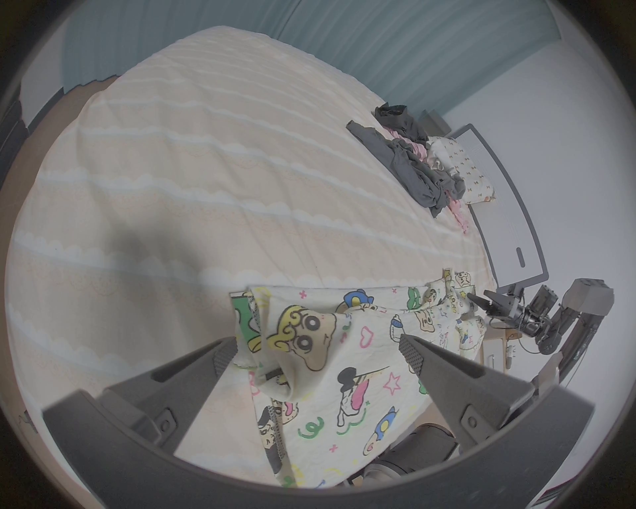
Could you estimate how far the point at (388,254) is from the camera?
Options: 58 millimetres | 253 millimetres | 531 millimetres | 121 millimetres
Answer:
253 millimetres
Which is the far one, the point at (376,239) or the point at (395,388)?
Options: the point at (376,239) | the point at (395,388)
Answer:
the point at (376,239)
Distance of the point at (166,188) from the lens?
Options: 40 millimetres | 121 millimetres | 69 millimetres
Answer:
121 millimetres
